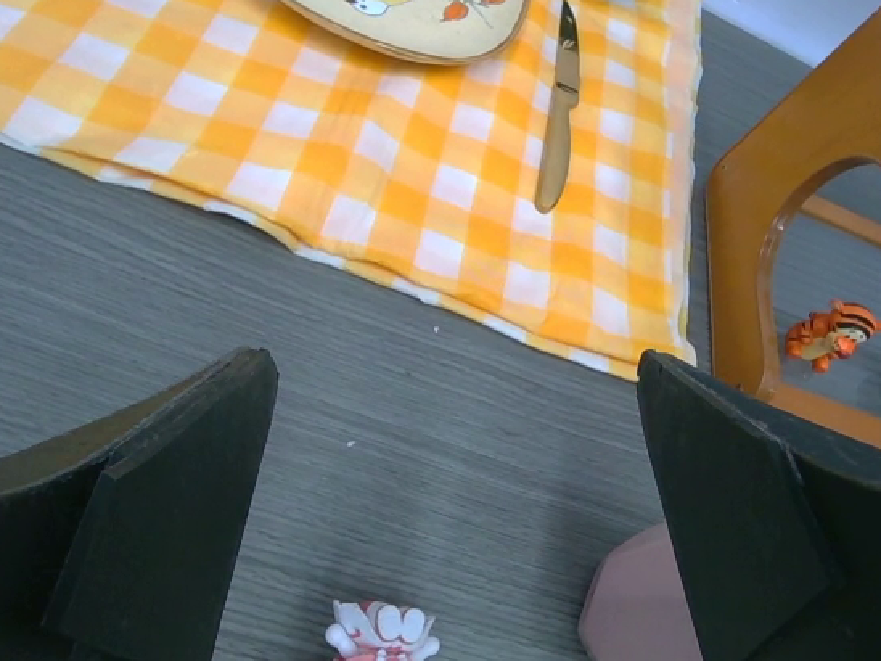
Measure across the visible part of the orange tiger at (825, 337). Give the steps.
True size ≈ 4.6 cm
Endpoints: (796, 356), (867, 311)
Size in pixels = √((867 - 796)² + (356 - 311)²) = 84 px
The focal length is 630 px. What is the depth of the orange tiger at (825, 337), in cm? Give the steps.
Depth = focal length · true size / size in pixels = 630 · 4.6 / 84 = 34.5 cm
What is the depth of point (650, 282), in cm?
37.4
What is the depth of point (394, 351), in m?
0.30
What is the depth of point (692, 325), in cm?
37.9
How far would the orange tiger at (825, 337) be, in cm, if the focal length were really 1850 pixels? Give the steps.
Depth = focal length · true size / size in pixels = 1850 · 4.6 / 84 = 101.3 cm
